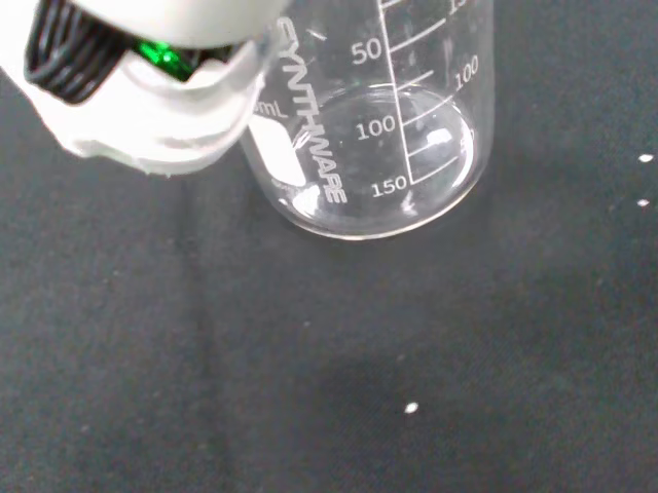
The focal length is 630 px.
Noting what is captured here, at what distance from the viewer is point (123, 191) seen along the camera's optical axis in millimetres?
178

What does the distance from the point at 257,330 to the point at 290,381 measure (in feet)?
0.052

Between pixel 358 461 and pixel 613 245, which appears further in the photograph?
pixel 613 245

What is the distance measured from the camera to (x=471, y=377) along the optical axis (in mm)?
133

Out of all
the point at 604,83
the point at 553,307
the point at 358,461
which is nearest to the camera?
the point at 358,461

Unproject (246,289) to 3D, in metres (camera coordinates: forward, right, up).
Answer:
(0.152, -0.021, -0.010)

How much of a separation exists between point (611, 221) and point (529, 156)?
3.0cm

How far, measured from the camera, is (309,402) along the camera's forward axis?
0.131 meters

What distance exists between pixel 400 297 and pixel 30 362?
8.5 centimetres

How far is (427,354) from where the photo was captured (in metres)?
0.137

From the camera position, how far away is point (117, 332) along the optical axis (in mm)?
146

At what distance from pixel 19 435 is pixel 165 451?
0.103 ft

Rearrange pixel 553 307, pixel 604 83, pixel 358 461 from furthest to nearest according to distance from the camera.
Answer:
pixel 604 83
pixel 553 307
pixel 358 461

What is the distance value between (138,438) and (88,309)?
0.037 meters

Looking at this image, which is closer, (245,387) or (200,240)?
(245,387)

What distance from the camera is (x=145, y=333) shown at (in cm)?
14.5

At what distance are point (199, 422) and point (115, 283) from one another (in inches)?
1.79

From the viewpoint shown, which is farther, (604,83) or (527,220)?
(604,83)

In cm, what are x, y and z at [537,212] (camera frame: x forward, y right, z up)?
(16.4, 5.3, 0.9)

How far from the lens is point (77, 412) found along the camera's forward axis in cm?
13.3

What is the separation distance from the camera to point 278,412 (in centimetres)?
13.0

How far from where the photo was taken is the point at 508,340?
0.455 feet

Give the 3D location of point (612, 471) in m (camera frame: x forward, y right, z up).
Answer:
(0.122, 0.054, -0.043)
